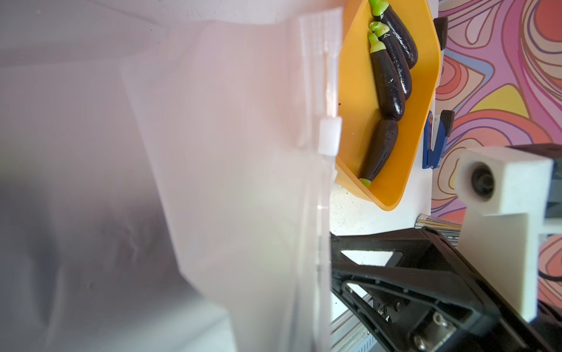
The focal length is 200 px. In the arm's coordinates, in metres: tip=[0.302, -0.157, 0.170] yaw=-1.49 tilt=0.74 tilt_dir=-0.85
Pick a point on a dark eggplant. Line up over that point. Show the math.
Dark eggplant: pixel (385, 135)
Where the gripper would land: (202, 215)
Offset right in the picture: about 0.320 m
Offset up in the picture: about 0.101 m
Picture right, in the arm's axes = (cos(yaw), sin(yaw)) = (cos(-1.49), sin(-1.49)) = (0.081, -0.997)
Picture up, in the arm's axes = (-sin(yaw), cos(yaw)) = (0.997, 0.081)
Move = offset right * picture right + offset up * picture up = 0.320 * (0.081, -0.997) + 0.101 * (0.997, 0.081) = (0.127, -0.311) m
Goal = tip + move = (0.302, -0.157) + (0.127, -0.311) = (0.429, -0.468) m
Length of the move = sqrt(0.127^2 + (-0.311)^2) = 0.336 m
Already lined up (within 0.02 m)? 0.336 >= 0.02, so no
